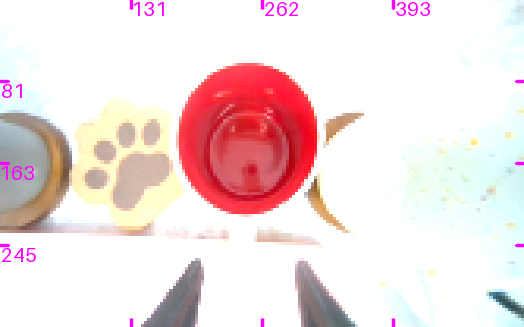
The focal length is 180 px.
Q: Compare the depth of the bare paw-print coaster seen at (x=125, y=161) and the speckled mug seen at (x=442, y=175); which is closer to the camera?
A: It's the speckled mug.
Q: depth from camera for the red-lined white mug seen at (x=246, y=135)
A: That's 6.9 inches.
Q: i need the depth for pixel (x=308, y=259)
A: It's about 6.9 inches away.
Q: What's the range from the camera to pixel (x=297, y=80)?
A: 4.0 inches.
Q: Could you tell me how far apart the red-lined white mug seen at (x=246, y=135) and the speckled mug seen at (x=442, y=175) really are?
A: Best guess: 6.0 inches.
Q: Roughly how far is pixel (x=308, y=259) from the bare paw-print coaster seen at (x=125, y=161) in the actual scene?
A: roughly 7.9 inches
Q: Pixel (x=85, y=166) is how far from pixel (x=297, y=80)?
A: Just about 8.4 inches.
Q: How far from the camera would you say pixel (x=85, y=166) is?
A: That's 7.3 inches.
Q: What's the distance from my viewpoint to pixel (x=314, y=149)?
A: It's about 4.1 inches away.
